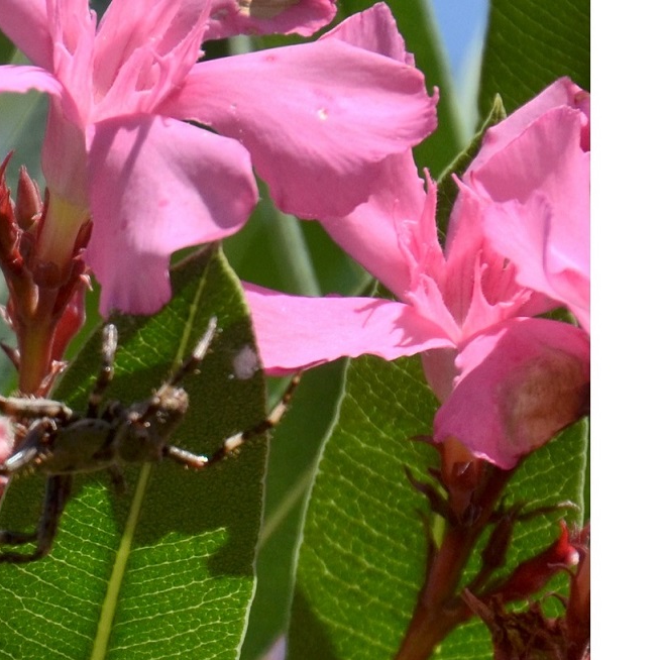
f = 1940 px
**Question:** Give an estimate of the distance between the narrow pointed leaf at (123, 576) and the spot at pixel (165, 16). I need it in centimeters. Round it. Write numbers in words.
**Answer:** Six centimetres

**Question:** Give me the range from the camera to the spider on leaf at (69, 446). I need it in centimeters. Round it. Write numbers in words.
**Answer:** Nineteen centimetres

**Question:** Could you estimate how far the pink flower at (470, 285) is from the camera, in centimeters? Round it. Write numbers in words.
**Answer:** Nineteen centimetres

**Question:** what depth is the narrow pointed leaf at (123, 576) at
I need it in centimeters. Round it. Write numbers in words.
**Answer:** Twenty centimetres

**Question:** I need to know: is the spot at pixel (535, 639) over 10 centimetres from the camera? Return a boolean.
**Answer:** True

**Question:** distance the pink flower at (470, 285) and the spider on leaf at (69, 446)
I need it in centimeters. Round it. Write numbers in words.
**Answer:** Four centimetres

